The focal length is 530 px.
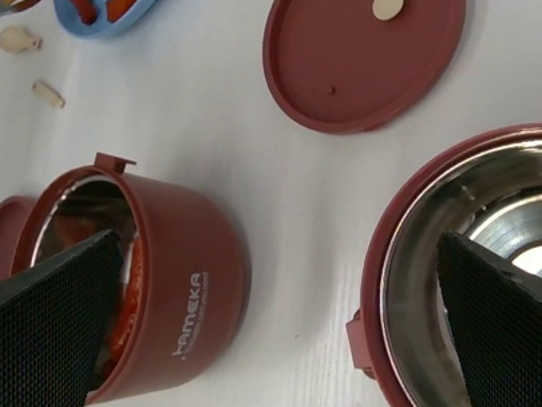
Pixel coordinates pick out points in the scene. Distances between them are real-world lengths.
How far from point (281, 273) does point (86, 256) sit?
23.1cm

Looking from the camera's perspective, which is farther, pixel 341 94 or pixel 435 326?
pixel 341 94

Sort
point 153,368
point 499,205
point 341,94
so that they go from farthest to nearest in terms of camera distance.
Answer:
point 341,94 > point 153,368 > point 499,205

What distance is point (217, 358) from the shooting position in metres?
0.359

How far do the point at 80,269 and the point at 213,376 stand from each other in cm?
27.2

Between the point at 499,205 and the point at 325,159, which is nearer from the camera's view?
the point at 499,205

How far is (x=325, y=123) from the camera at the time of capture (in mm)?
332

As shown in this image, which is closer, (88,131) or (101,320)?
(101,320)

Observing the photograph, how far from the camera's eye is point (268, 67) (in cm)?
36.7

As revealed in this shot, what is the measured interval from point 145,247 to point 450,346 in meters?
0.167

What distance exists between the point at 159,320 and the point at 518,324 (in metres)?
0.227

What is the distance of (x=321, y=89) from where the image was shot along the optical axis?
34.6 centimetres

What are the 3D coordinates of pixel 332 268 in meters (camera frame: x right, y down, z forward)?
(0.038, 0.040, 0.326)

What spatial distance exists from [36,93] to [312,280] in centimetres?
41.6

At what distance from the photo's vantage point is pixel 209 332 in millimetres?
330

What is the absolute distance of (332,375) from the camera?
0.317m

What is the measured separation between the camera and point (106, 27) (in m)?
0.503

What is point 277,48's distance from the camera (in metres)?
0.373

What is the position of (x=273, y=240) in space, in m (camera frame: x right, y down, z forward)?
(0.002, 0.024, 0.357)

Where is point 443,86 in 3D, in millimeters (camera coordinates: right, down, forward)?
(100, -68, 297)

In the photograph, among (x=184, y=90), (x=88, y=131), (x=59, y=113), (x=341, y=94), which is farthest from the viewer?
(x=59, y=113)

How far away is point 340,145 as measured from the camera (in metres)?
0.334

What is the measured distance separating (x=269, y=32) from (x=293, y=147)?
0.087 m
